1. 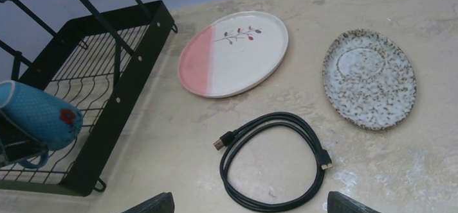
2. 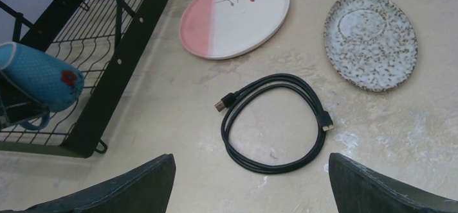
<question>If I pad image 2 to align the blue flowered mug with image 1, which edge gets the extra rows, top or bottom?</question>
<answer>top</answer>
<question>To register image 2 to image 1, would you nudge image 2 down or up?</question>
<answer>down</answer>
